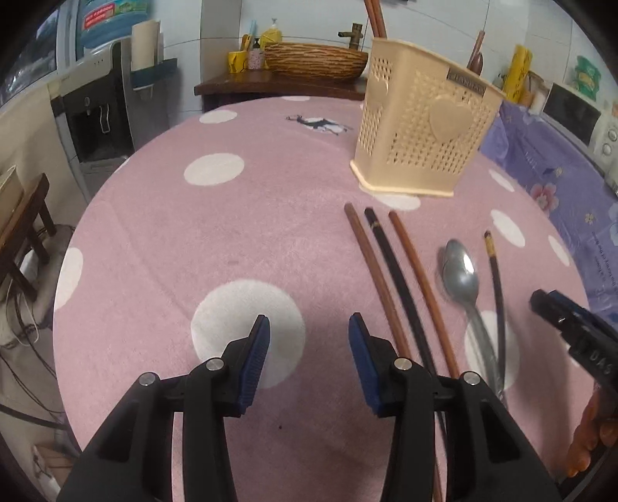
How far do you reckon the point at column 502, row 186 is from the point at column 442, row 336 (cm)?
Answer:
Around 39.5 centimetres.
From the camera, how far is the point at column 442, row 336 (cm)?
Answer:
Around 13.7 centimetres.
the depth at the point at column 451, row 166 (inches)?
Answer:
Maybe 8.5 inches.
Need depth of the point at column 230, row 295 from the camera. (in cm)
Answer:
It's roughly 14.4 centimetres from the lens.
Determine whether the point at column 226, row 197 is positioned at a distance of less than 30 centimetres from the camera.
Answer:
Yes.
